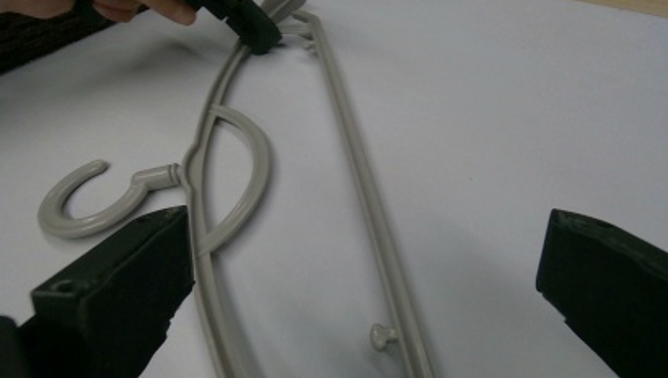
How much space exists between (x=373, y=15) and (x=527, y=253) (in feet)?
0.85

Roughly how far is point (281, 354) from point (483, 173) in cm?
14.2

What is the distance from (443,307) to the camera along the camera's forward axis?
0.15 m

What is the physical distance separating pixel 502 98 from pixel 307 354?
0.20 meters

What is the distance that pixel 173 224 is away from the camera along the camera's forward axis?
0.259 feet

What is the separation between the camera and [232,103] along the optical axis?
262mm

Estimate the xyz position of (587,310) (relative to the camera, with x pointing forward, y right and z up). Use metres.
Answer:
(0.074, 0.053, -0.025)

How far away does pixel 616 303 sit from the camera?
0.07 meters

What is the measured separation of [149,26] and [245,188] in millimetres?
260

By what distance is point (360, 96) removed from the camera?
0.833ft

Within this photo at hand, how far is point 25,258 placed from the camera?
0.619 feet

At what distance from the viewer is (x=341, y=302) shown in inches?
6.27

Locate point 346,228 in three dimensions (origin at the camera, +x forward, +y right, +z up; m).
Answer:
(0.184, 0.006, -0.021)

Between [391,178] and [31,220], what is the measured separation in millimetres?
214

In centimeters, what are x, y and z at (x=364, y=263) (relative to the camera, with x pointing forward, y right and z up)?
(17.1, 1.4, -3.6)

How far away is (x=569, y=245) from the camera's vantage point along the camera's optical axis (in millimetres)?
77

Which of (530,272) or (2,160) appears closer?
(530,272)

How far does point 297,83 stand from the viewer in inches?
10.60

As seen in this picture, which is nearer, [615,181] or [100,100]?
[615,181]

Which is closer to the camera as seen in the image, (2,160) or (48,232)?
(48,232)

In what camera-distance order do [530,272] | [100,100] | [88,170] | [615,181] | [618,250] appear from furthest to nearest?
[100,100], [88,170], [615,181], [530,272], [618,250]

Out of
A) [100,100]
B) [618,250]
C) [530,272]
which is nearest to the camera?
[618,250]

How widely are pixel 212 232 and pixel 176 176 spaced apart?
53mm
